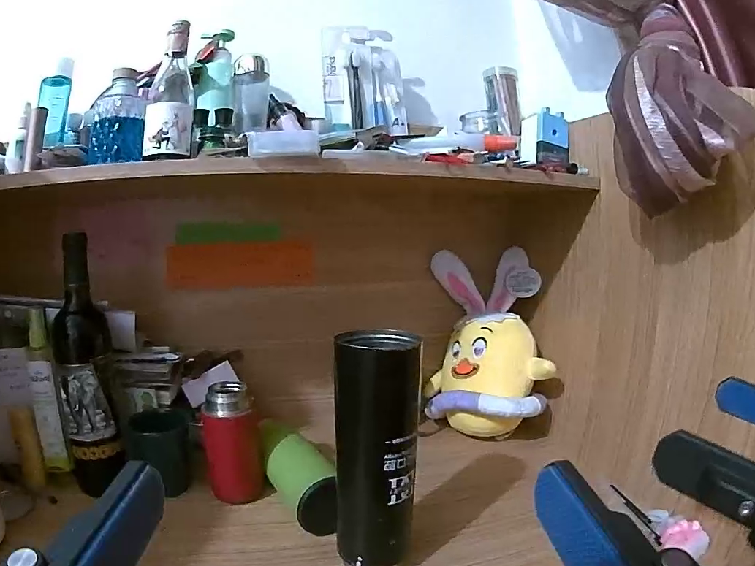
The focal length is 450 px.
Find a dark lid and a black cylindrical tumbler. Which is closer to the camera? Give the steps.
Dark lid: at (319, 499), depth ~ 40.4 cm
Black cylindrical tumbler: at (376, 364), depth ~ 29.8 cm
Comparison: 29.8 < 40.4
Closer to the camera: black cylindrical tumbler
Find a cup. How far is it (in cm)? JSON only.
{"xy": [157, 434], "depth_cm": 43.4}
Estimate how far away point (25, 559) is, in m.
0.062
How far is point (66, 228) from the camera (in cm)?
54.2
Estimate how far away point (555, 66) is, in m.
0.574
